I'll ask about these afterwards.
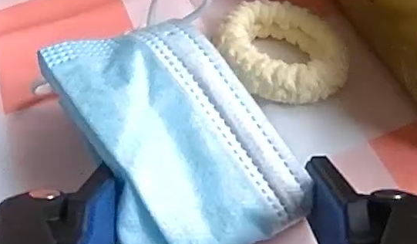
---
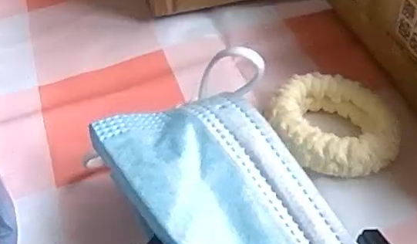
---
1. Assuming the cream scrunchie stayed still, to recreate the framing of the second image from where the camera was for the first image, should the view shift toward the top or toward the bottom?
toward the top
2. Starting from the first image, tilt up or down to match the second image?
up
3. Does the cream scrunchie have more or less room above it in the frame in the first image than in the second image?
less
